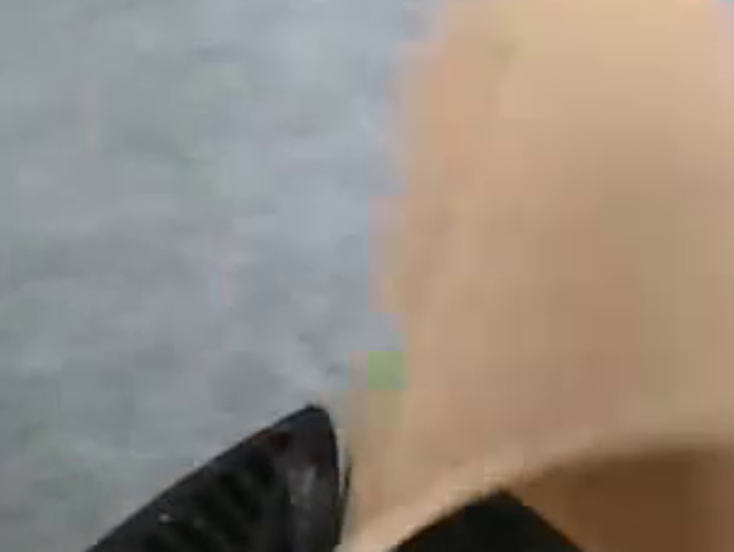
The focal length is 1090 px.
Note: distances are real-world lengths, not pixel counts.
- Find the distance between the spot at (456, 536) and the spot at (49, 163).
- 154 mm
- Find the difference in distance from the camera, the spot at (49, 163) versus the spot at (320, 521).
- 113 mm
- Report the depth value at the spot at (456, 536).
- 112 mm
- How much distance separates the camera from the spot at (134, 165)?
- 239 mm
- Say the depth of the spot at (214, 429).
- 266 mm
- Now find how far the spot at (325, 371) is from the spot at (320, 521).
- 144 mm
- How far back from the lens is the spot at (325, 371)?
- 266 mm
